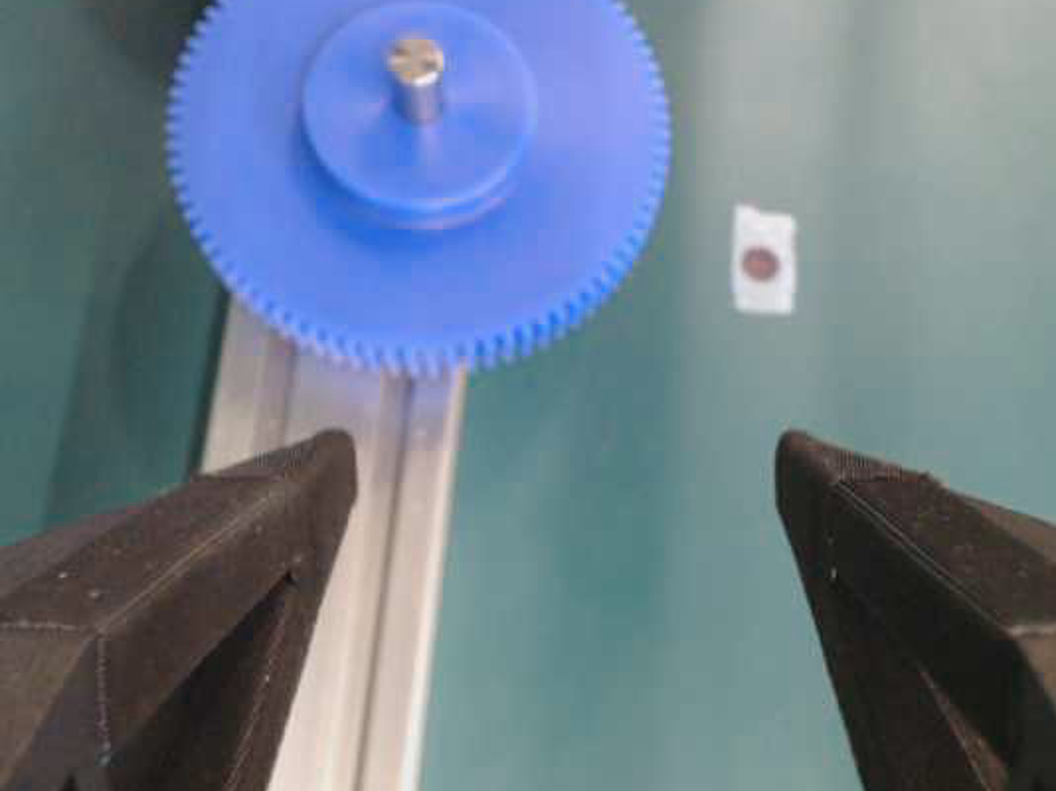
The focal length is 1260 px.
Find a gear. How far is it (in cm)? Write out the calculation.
Pixel: (420, 133)
Edges: (171, 160), (669, 160)
Apparent size = 669 - 171 = 498 px
Actual size ≈ 12.0 cm
Distance from the camera = focal length × actual size / apparent size = 1260 × 12.0 / 498 = 30.4 cm
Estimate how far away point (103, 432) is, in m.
0.33
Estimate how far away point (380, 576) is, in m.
0.32
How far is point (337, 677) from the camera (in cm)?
31.4
